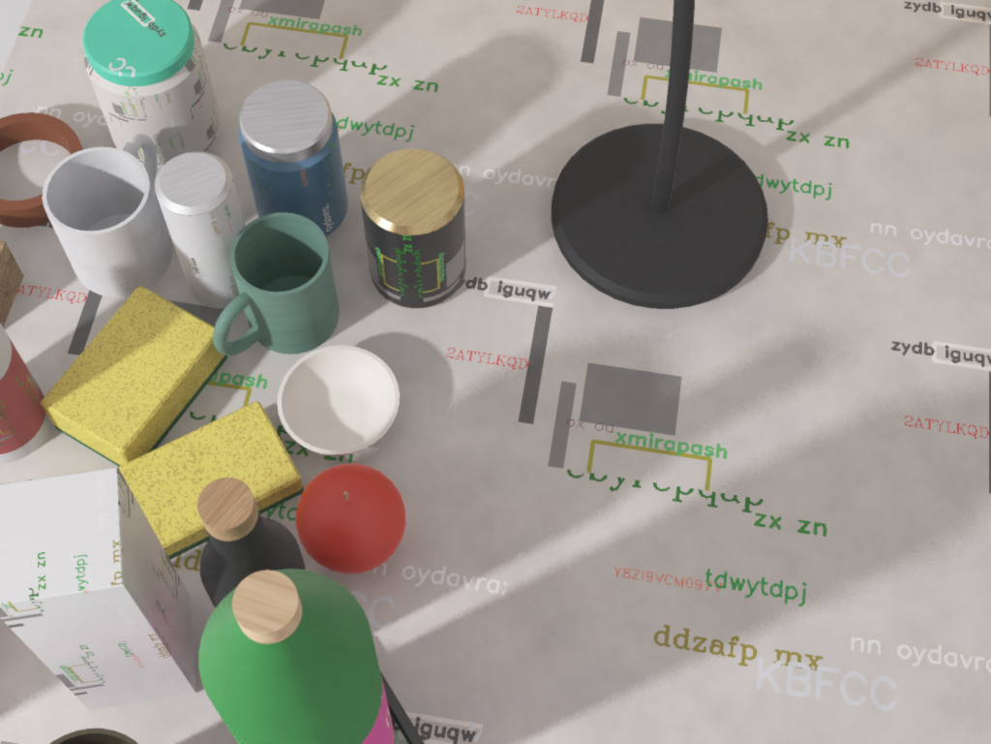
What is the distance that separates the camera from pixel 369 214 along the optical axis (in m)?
0.989

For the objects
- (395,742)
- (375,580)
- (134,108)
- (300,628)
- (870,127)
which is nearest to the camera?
(300,628)

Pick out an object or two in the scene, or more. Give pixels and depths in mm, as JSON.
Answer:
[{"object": "bowl", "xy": [338, 400], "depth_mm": 1035}, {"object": "can", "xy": [202, 223], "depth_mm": 969}]

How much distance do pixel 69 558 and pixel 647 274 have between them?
499mm

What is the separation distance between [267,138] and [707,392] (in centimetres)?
37.0

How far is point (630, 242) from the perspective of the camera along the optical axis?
1085 mm

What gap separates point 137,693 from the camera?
0.916 metres

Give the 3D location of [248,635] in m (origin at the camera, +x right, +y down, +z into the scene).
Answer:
(-0.114, 0.121, 0.648)

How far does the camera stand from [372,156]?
1143 millimetres

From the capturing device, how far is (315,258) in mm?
1050

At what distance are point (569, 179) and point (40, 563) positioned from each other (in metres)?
0.533

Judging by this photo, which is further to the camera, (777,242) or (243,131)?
(777,242)

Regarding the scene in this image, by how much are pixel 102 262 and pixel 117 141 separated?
0.435 ft

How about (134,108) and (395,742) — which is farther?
(134,108)

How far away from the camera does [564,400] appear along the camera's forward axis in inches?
41.01

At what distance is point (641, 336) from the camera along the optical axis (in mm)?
1067

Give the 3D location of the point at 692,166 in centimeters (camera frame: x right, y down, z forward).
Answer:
(15.6, -16.3, 111.9)

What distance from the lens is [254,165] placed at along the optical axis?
102.1 centimetres
